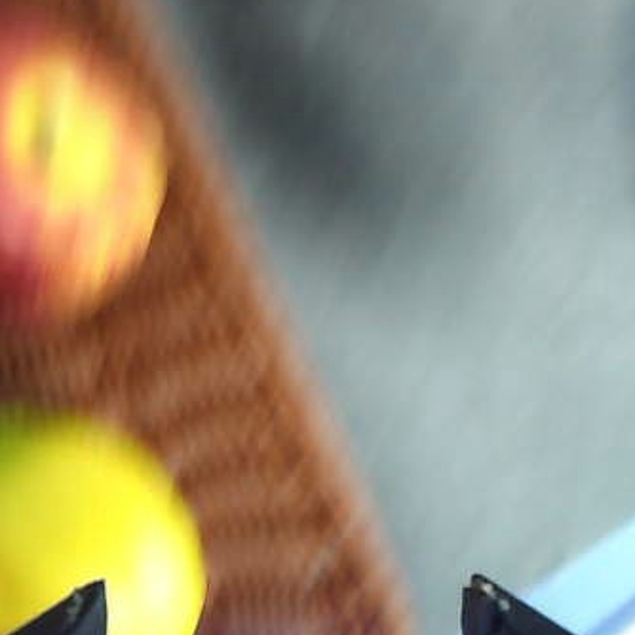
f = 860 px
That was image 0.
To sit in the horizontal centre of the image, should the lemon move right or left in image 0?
Right
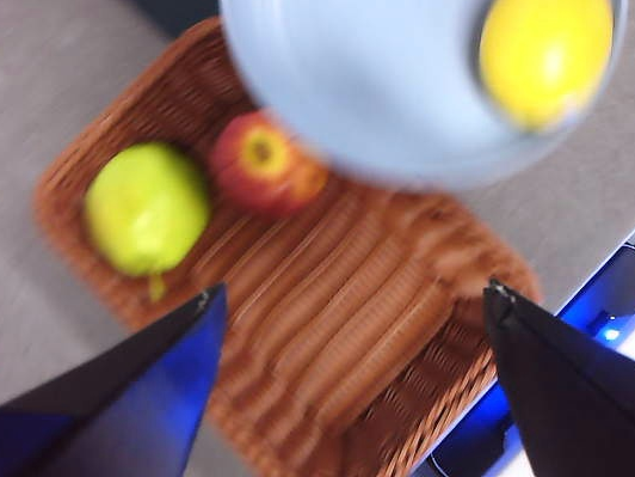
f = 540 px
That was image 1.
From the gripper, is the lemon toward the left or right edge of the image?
Right
